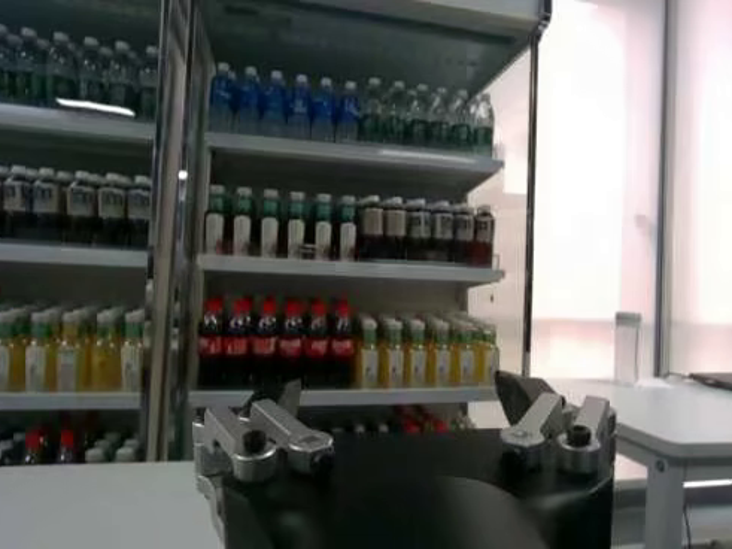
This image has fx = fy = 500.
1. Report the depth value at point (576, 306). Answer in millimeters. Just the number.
2112
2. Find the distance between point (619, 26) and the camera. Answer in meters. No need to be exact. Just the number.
2.17
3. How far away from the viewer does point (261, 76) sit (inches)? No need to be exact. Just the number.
57
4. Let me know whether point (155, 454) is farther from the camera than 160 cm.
no
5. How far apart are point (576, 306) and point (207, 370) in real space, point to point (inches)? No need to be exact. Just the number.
61
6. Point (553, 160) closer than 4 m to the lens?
yes
